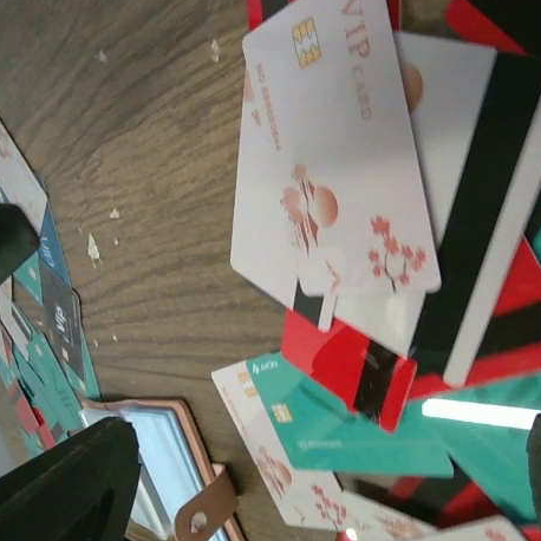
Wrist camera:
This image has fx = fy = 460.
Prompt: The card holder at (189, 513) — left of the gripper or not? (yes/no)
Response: yes

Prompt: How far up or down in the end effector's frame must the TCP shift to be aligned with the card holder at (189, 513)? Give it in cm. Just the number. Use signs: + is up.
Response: -12.3

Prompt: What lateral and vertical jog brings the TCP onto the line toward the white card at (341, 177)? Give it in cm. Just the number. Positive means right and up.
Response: [+0.3, +4.0]

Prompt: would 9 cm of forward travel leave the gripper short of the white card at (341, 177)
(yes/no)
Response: no

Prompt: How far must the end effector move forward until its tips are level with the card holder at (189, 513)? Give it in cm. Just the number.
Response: 7.8

